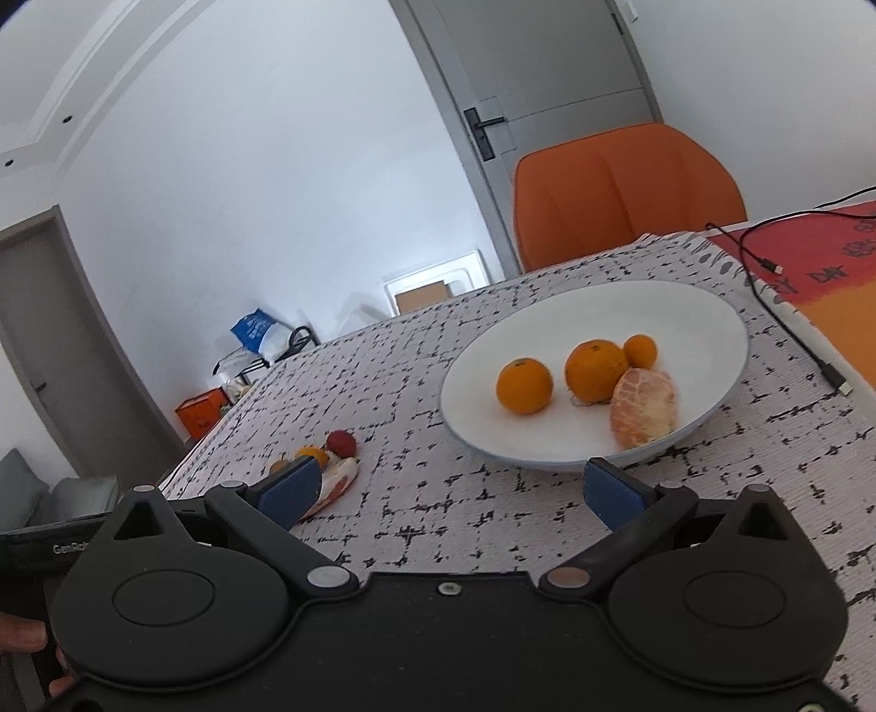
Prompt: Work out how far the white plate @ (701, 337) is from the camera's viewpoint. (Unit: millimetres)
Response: 235mm

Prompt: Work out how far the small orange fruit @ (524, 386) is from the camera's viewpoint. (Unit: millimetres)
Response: 258mm

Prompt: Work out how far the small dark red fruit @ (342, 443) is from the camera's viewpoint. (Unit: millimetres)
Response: 309mm

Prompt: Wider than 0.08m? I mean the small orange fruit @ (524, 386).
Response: no

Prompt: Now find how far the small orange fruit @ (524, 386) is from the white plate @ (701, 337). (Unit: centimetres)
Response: 12.5cm

